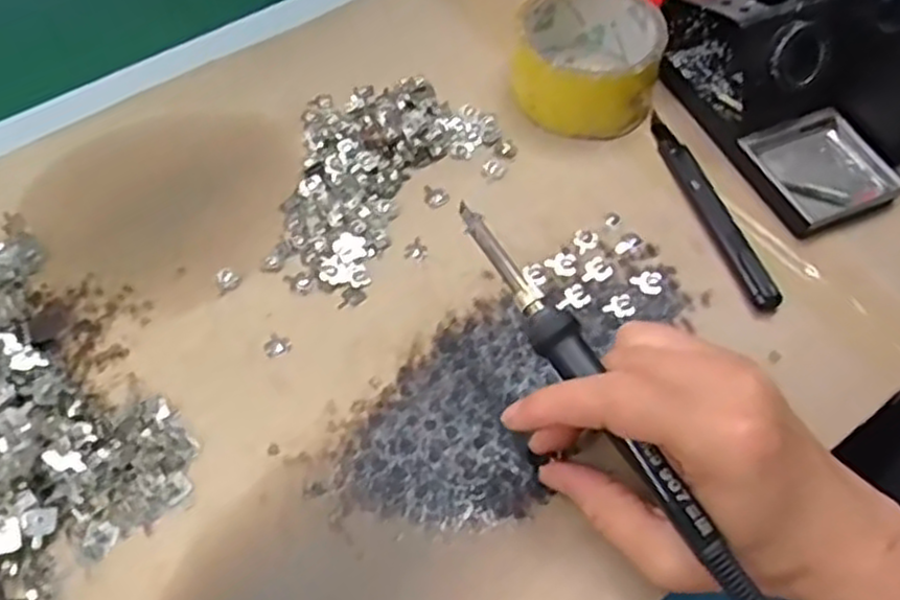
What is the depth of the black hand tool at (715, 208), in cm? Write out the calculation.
Edge pixels: (651, 114), (774, 310)
Real size across the line of sight ≈ 12.9 cm
Apparent size = √((774 − 651)² + (310 − 114)²) = 231 px
Focal length ≈ 790 px
Distance from the camera = focal length × real size / apparent size = 790 × 12.9 / 231 = 44.1 cm
